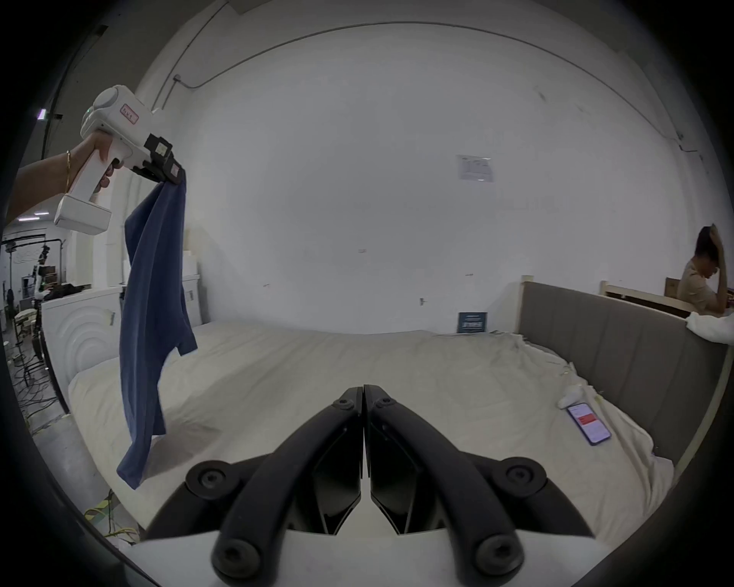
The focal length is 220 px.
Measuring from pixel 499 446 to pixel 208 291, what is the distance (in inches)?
76.87

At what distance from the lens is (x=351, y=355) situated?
2.943ft

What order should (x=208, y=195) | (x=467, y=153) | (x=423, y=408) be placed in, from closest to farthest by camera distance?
(x=423, y=408), (x=467, y=153), (x=208, y=195)

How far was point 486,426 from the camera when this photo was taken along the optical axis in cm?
42.3

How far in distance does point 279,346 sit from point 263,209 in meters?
0.911

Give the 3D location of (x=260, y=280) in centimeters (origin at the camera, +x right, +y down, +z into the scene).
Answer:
(-72.0, -9.0, 134.9)

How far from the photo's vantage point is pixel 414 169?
1103 mm

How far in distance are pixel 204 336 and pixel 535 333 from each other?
5.774 feet

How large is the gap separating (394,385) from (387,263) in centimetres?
72.0

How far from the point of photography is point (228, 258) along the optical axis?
1.373 meters

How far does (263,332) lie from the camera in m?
1.167

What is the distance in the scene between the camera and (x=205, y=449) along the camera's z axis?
0.317 m

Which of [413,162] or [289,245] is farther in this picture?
[289,245]

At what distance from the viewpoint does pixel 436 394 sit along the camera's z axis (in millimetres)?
591

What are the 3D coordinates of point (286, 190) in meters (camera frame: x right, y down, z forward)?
(-0.522, -0.670, 1.237)

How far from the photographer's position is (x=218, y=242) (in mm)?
1371

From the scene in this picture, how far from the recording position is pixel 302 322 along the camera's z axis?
133.3 centimetres

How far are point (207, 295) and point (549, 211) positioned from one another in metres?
2.543

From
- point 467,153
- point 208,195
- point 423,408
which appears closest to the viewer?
point 423,408

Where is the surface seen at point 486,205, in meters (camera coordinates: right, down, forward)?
(0.690, -0.509, 1.065)

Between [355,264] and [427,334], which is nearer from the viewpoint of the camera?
[427,334]

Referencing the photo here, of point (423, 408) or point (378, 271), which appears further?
point (378, 271)

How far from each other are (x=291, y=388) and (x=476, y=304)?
104.7 cm
